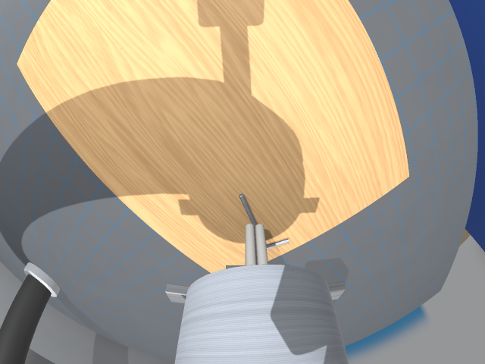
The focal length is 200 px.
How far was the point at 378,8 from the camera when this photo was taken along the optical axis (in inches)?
2.79

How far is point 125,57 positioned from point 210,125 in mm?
67

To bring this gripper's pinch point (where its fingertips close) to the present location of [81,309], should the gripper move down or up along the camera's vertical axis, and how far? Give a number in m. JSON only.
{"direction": "down", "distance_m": 0.262}

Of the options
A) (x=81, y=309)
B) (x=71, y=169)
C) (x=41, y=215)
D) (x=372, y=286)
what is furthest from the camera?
(x=81, y=309)

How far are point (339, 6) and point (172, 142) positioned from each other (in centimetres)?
13.2

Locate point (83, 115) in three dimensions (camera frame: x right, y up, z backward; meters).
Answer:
(-0.108, 0.045, -0.100)

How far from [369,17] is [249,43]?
8.0cm

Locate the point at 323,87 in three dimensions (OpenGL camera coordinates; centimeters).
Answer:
(4.7, 5.5, -10.1)

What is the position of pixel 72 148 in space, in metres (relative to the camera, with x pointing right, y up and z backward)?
(-0.129, 0.025, -0.112)

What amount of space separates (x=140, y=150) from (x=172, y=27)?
0.255 feet

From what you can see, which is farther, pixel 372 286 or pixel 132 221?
pixel 372 286

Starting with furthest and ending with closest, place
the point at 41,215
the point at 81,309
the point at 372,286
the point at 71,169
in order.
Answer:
the point at 81,309 → the point at 372,286 → the point at 41,215 → the point at 71,169

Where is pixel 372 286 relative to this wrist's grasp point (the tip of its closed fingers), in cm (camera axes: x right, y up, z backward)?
(19.1, -12.3, -9.1)

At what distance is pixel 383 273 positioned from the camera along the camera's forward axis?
215mm

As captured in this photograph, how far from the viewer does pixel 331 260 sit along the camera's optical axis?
0.598 ft

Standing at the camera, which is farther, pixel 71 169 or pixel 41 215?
pixel 41 215

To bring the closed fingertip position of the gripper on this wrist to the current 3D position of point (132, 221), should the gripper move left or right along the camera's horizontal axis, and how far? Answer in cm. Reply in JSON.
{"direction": "left", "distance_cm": 9.9}

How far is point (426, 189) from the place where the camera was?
143 millimetres

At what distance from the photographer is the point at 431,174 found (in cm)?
13.4

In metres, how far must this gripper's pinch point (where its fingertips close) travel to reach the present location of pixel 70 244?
0.214

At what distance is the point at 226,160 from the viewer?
0.123 m

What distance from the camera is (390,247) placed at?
0.184 meters

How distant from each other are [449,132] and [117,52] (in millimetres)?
272

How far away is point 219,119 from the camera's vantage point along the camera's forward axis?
11.0 cm

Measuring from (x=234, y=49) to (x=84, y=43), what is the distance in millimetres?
97

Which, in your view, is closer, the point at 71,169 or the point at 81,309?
the point at 71,169

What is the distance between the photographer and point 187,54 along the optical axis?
0.090 metres
